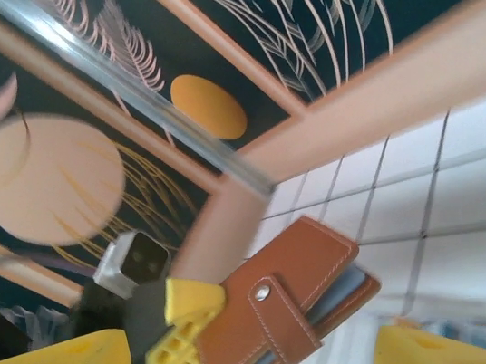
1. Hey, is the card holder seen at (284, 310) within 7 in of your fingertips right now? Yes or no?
yes
